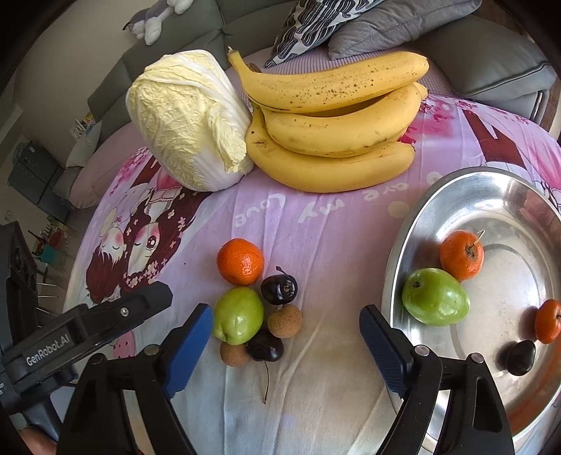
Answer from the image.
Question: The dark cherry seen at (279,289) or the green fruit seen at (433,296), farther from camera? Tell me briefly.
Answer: the dark cherry

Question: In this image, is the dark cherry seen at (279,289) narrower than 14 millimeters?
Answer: no

